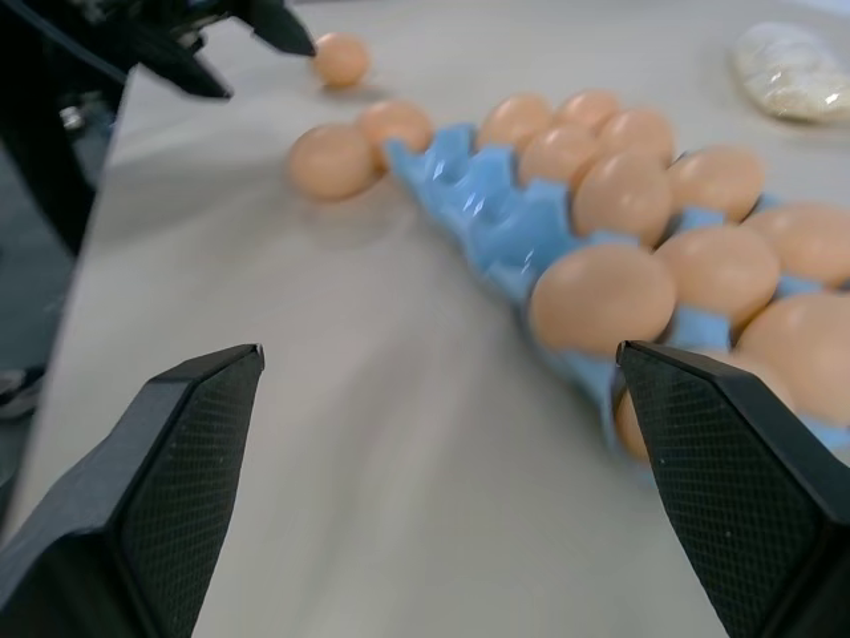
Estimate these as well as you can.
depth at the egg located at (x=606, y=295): 17.7 cm
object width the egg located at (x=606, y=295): 4.9 cm
